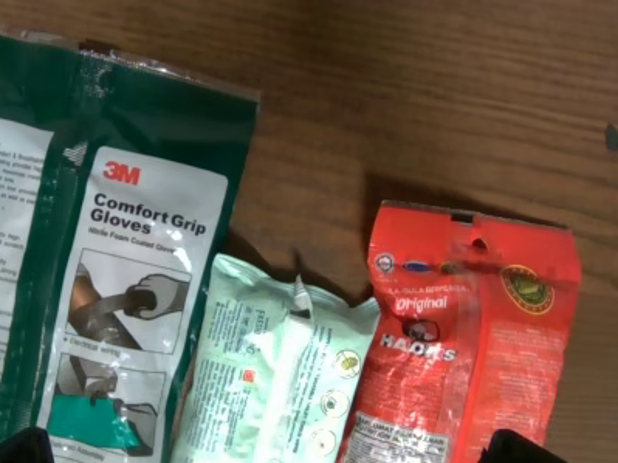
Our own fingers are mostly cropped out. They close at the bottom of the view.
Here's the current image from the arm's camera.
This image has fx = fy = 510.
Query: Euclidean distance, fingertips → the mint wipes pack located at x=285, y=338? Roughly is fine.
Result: approx. 129 millimetres
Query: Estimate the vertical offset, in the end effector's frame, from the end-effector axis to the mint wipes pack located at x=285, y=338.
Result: down by 50 millimetres
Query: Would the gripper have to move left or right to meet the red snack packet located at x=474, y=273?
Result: right
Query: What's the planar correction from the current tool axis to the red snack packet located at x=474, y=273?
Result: right by 98 millimetres / down by 28 millimetres
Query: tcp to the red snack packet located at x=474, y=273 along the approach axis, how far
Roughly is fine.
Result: approx. 140 millimetres
